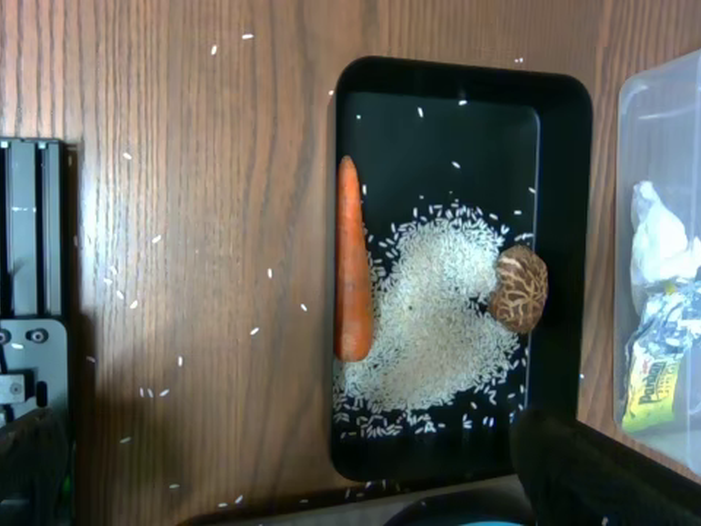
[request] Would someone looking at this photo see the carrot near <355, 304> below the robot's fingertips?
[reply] No.
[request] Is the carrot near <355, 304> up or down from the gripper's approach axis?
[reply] It's down in the gripper's frame.
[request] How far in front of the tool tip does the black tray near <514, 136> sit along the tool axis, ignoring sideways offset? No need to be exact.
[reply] 29 cm or so.
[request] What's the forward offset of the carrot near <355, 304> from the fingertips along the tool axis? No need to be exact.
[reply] 20 cm in the pointing direction.
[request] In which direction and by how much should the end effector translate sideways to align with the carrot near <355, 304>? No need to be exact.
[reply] Close to 4 cm to the right.
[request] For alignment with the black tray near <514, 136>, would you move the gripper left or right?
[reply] The black tray near <514, 136>? right.
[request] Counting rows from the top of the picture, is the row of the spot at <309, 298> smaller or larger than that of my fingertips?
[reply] The row number is smaller for the spot at <309, 298>.
